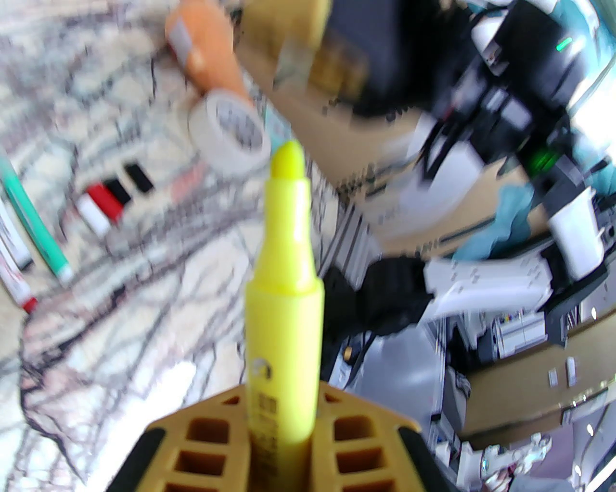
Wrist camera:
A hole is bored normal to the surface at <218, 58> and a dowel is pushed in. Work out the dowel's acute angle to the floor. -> roughly 58 deg
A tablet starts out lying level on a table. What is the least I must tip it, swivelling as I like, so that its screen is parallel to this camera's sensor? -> roughly 58 deg
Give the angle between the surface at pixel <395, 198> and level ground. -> roughly 87 deg
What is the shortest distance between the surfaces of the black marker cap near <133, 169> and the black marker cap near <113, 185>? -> roughly 18 mm
